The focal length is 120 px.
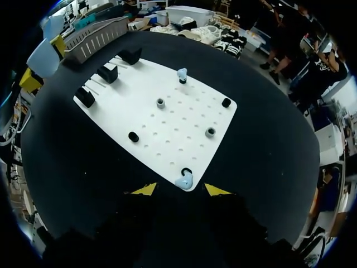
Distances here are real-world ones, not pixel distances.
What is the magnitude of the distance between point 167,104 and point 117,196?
15.1 cm

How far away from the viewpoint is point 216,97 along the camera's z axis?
17.8 centimetres

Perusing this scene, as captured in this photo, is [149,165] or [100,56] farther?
[100,56]

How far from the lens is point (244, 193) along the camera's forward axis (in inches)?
5.63

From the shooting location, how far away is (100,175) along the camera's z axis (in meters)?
0.138

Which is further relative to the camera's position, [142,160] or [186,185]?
[142,160]

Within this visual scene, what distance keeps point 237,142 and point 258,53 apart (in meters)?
2.926

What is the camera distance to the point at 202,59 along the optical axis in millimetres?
220

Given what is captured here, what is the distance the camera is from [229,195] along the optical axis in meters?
0.084

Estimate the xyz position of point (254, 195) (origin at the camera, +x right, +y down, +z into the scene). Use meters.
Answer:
(0.113, 0.085, 0.143)

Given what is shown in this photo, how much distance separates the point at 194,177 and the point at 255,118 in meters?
0.155

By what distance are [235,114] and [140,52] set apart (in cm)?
20.9

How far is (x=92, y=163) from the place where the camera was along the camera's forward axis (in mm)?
142

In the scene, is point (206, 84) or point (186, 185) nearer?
point (186, 185)

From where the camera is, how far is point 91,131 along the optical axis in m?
0.156

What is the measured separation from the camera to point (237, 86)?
0.202 metres

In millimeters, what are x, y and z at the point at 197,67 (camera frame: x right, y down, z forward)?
(35, -149, 209)
